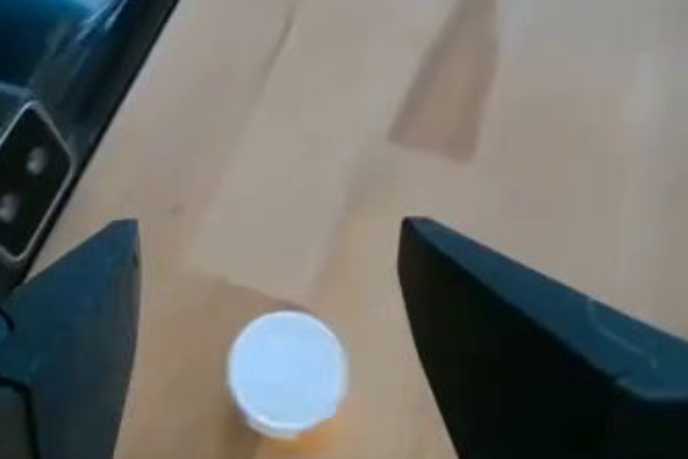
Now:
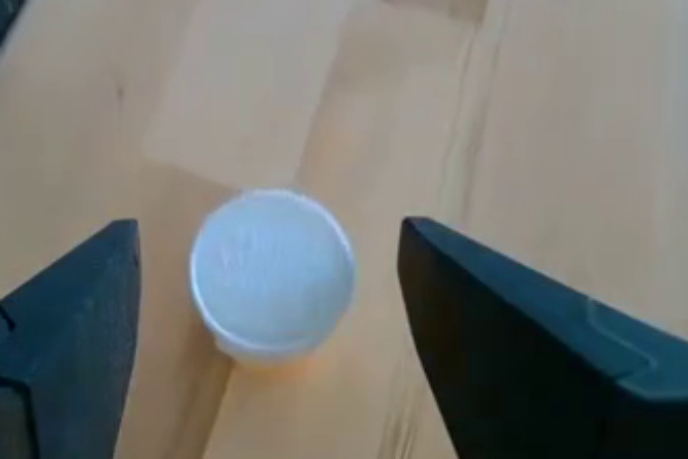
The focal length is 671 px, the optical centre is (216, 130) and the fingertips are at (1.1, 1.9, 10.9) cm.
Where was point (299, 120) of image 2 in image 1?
[317, 239]
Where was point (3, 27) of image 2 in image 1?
[85, 157]
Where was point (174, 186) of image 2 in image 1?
[215, 293]
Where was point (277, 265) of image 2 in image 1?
[291, 366]
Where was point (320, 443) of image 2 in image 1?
out of view
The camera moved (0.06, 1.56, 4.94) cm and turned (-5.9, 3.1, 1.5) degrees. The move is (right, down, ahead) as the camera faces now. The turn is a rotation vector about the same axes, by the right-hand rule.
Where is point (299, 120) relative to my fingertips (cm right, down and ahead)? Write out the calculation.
Same point in image 1: (317, 239)
Lens distortion: small
Without the rotation = (317, 239) rotated by (5.9, -3.1, -1.5) degrees = (281, 166)
Parallax in y = 166 - 120 = 46 px
Pixels from centre = 166 - 130 = 36 px
Depth = (focal length × move down - pixels from centre × move ahead) / parallax = (671 × 1.56 - 36 × 4.94) / 46 = (1046.76 - 177.84) / 46 = 868.92 / 46 = 18.9 cm
Right of the camera = (x - centre x) × depth / focal length = (299 - 216) × 18.9 / 671 = 2.3 cm
Down from the camera = (y - centre y) × depth / focal length = (120 - 130) × 18.9 / 671 = -0.3 cm
From the fingertips = (right, down, depth) - fingertips = (2.3, -0.3, 18.9) - (1.1, 1.9, 10.9) = (1.2, -2.2, 8.0) cm
Would closing now pinch that exact spot? no
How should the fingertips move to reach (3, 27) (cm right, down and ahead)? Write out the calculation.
Same point in image 1: (85, 157)
Lens distortion: small
Without the rotation = (85, 157) rotated by (5.9, -3.1, -1.5) degrees = (47, 92)
Parallax in y = 92 - 27 = 65 px
Pixels from centre = 92 - 130 = -38 px
Depth = (focal length × move down - pixels from centre × move ahead) / parallax = (671 × 1.56 - (-38) × 4.94) / 65 = (1046.76 - (-187.72)) / 65 = 1234.48 / 65 = 19.0 cm
Right of the camera = (x - centre x) × depth / focal length = (3 - 216) × 19.0 / 671 = -6.0 cm
Down from the camera = (y - centre y) × depth / focal length = (27 - 130) × 19.0 / 671 = -2.9 cm
From the fingertips = (right, down, depth) - fingertips = (-6.0, -2.9, 19.0) - (1.1, 1.9, 10.9) = (-7.1, -4.8, 8.1) cm
Would closing now pinch that exact spot? no
